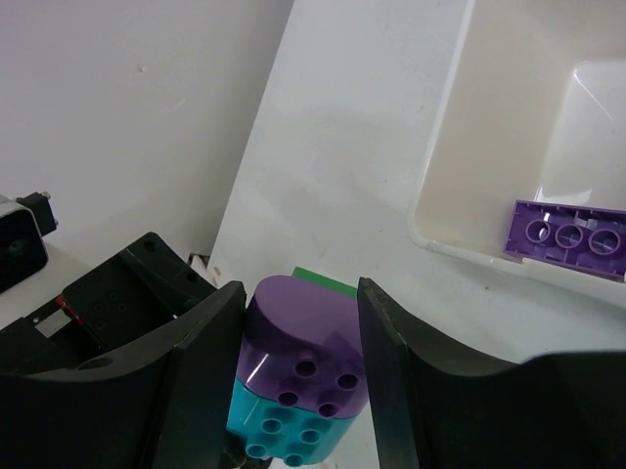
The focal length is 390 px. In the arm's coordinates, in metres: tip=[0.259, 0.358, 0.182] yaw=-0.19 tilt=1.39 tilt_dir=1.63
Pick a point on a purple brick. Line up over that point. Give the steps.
Purple brick: at (304, 342)
Going straight down, the gripper lands at: (321, 290)
Error right in the image ≈ 0.008 m (as if seen from straight overhead; perspective puts the point's pixel left of the landing spot)
Error up in the image ≈ -0.022 m
Image right, in the arm's axes = (cos(yaw), sin(yaw)) = (cos(-0.19), sin(-0.19)) = (0.982, -0.189)
Image up, in the arm's axes = (-sin(yaw), cos(yaw)) = (0.189, 0.982)
Move = error right × image right + error up × image up = 0.008 × (0.982, -0.189) + (-0.022) × (0.189, 0.982) = (0.004, -0.023) m
New position = tip + move = (0.259, 0.358) + (0.004, -0.023) = (0.263, 0.335) m
Length of the move = √(0.004² + (-0.023)²) = 0.023 m
Lined up before moving (within 0.02 m)? 0.023 ≥ 0.02, so no
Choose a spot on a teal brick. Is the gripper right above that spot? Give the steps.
Teal brick: at (285, 430)
Going straight down, the gripper lands at: (321, 290)
Error right in the image ≈ -0.020 m
Error up in the image ≈ -0.051 m
Image right, in the arm's axes = (cos(yaw), sin(yaw)) = (cos(-0.19), sin(-0.19)) = (0.982, -0.189)
Image up, in the arm's axes = (-sin(yaw), cos(yaw)) = (0.189, 0.982)
Move = error right × image right + error up × image up = -0.020 × (0.982, -0.189) + (-0.051) × (0.189, 0.982) = (-0.029, -0.046) m
New position = tip + move = (0.259, 0.358) + (-0.029, -0.046) = (0.230, 0.312) m
Length of the move = √((-0.029)² + (-0.046)²) = 0.054 m
Lined up (within 0.02 m)? 0.054 ≥ 0.02, so no
